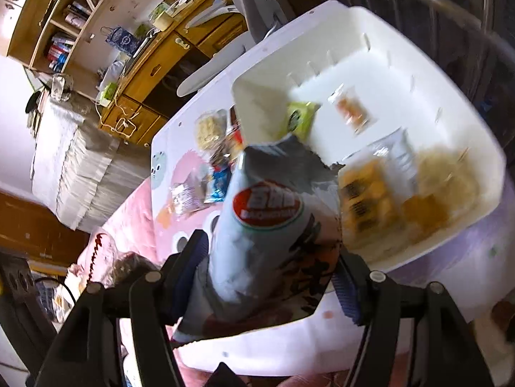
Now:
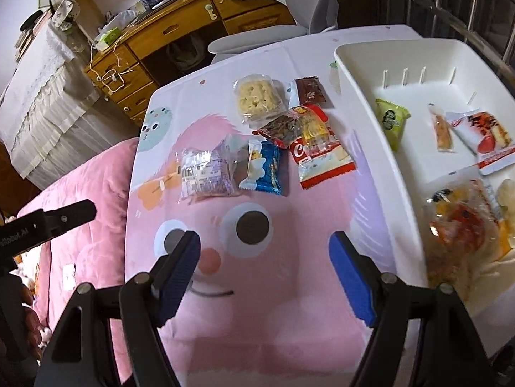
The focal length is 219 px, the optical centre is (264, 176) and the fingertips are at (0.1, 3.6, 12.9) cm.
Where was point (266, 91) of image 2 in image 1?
[211, 126]
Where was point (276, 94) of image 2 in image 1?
[222, 123]
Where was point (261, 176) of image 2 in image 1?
[213, 192]
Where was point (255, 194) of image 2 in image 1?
[217, 204]
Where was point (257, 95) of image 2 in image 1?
[206, 132]
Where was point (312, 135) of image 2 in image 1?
[235, 156]
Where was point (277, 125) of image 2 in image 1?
[217, 153]
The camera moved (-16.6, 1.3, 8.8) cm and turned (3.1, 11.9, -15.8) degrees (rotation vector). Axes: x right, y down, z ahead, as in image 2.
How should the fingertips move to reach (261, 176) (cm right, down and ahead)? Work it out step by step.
Match in image 1: (213, 192)
Lens distortion: small
Corrected for the turn = (213, 192) rotated by (-3.1, -11.9, 15.8) degrees = (158, 183)
Disparity in x = 158 - 261 = -103 px
Pixels from centre = 158 - 264 = -106 px
Depth = (focal length * move right - pixels from centre * move ahead) / disparity = (219 * (-16.6) - (-106) * 8.8) / (-103) = (-3635.4 - (-932.8)) / (-103) = -2702.6 / (-103) = 26.2 cm
Right of the camera = (x - centre x) * depth / focal length = (261 - 264) * 26.2 / 219 = -0.4 cm
Down from the camera = (y - centre y) * depth / focal length = (176 - 176) * 26.2 / 219 = 0.0 cm
From the fingertips = (right, down, depth) - fingertips = (-0.4, 0.0, 26.2) - (0.1, 3.6, 12.9) = (-0.5, -3.6, 13.3) cm
If I closed now, would that point be between the fingertips? no
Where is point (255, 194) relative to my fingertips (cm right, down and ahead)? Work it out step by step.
Match in image 1: (217, 204)
Lens distortion: small
Corrected for the turn = (217, 204) rotated by (-3.1, -11.9, 15.8) degrees = (158, 197)
Disparity in x = 158 - 255 = -97 px
Pixels from centre = 158 - 264 = -106 px
Depth = (focal length * move right - pixels from centre * move ahead) / disparity = (219 * (-16.6) - (-106) * 8.8) / (-97) = (-3635.4 - (-932.8)) / (-97) = -2702.6 / (-97) = 27.9 cm
Right of the camera = (x - centre x) * depth / focal length = (255 - 264) * 27.9 / 219 = -1.1 cm
Down from the camera = (y - centre y) * depth / focal length = (194 - 176) * 27.9 / 219 = 2.3 cm
From the fingertips = (right, down, depth) - fingertips = (-1.1, 2.3, 27.9) - (0.1, 3.6, 12.9) = (-1.2, -1.3, 15.0) cm
If I closed now, would that point be between the fingertips? no
